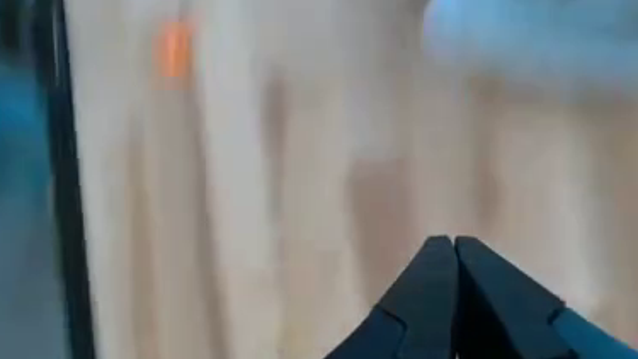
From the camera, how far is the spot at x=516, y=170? about 29.1 cm
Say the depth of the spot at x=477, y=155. about 29.8 cm
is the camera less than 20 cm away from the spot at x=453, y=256 yes
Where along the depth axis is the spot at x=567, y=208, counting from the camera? about 28.1 cm
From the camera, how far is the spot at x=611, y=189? about 27.3 cm
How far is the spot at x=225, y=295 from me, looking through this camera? about 35.4 cm
